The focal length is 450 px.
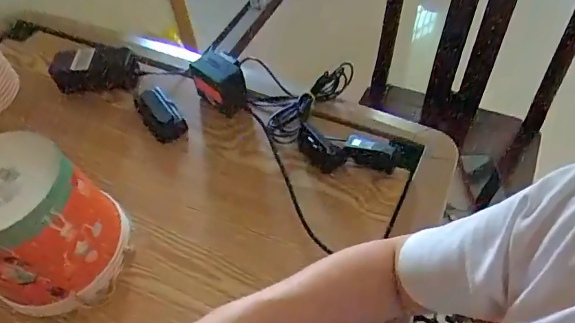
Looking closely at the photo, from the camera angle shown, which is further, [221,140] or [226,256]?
[221,140]

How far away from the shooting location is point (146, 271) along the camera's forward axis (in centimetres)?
55.5

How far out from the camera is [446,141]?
2.191 feet

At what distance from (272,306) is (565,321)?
8.81 inches

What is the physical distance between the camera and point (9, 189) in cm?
45.5

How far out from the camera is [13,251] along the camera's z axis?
0.440 metres

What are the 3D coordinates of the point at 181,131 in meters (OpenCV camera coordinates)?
(-0.162, -0.046, 0.692)

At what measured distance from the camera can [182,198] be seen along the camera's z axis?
616 mm

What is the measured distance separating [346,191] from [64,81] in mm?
507

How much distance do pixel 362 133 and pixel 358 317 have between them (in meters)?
0.280

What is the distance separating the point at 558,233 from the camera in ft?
0.942

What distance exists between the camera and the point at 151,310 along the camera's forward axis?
0.522 metres

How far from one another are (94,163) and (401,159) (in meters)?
0.450

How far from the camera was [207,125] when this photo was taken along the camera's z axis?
69.7 cm

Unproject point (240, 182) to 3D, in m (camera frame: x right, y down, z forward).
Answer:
(-0.064, 0.029, 0.620)

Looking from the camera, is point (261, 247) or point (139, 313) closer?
point (139, 313)

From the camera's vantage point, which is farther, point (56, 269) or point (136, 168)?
point (136, 168)

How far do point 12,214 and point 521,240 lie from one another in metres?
0.441

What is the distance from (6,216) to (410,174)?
47.0 cm

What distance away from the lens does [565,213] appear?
0.952 feet

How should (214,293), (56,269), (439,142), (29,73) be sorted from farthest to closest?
(29,73)
(439,142)
(214,293)
(56,269)

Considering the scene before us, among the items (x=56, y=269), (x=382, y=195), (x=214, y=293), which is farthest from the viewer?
(x=382, y=195)

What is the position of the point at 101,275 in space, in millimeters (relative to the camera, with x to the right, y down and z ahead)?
(-216, 132, 526)
